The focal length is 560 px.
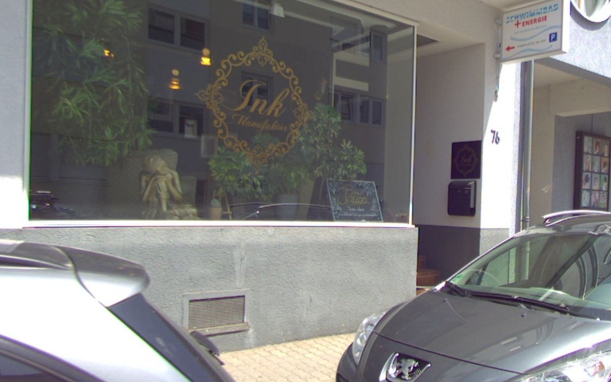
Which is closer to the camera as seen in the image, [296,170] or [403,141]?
[296,170]

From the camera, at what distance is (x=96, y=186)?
184 inches

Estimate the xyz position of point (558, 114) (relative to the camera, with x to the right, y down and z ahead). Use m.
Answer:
(5.30, -1.55, 11.21)

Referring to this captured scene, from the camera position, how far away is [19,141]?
4.35m

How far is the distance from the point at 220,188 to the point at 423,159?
3514mm

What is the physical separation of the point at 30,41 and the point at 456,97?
5.19m

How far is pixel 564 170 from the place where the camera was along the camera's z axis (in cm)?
1137

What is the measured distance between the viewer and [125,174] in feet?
19.0

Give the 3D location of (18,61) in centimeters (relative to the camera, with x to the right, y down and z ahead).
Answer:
(-206, -89, 432)

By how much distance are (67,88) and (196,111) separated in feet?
19.1

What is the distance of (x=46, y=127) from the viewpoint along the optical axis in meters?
4.78

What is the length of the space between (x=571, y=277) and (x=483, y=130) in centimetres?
338

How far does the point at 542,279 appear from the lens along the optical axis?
14.4 feet

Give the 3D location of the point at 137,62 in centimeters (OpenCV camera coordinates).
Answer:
(-142, -105, 500)

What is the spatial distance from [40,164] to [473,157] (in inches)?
200

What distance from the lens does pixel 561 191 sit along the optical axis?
1128cm

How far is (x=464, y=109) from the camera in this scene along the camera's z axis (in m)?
7.48

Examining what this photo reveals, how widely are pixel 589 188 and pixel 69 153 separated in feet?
35.1

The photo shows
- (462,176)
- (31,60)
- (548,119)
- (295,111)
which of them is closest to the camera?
(31,60)

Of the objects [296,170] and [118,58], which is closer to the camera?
[118,58]

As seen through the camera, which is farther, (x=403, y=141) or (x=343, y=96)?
(x=343, y=96)

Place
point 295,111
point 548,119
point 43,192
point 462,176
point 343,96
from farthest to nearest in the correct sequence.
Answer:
point 548,119 → point 343,96 → point 462,176 → point 295,111 → point 43,192

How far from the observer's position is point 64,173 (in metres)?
4.52
